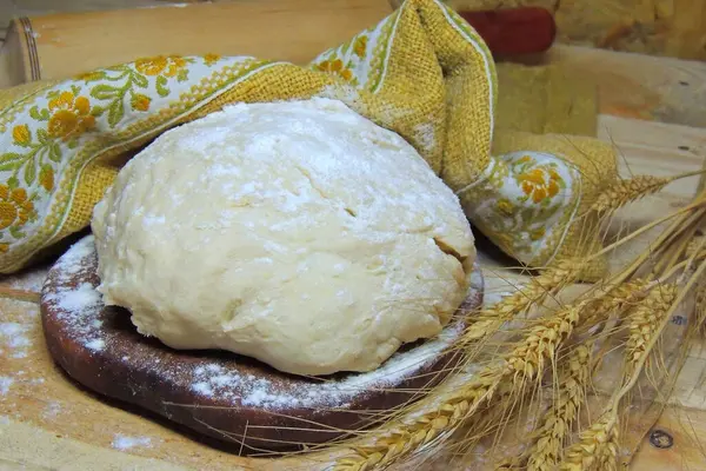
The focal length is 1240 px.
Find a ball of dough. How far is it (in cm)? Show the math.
Pixel: (282, 239)
Opposite edges: (92, 221), (473, 253)
Size in pixels = √((473 − 92)² + (253 − 221)²) = 382 px
Physical size ≈ 21.8 cm
Depth = focal length × physical size / size in pixels = 1240 × 21.8 / 382 = 70.8 cm
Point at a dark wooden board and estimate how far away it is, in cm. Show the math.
Pixel: (225, 373)
Opposite edges: (45, 334), (415, 398)
Size in pixels = √((415 − 45)² + (398 − 334)²) = 375 px
Physical size ≈ 21.2 cm
Depth = focal length × physical size / size in pixels = 1240 × 21.2 / 375 = 70.1 cm
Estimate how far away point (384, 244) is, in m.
0.708
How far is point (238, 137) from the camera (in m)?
0.742
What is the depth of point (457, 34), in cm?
84.2
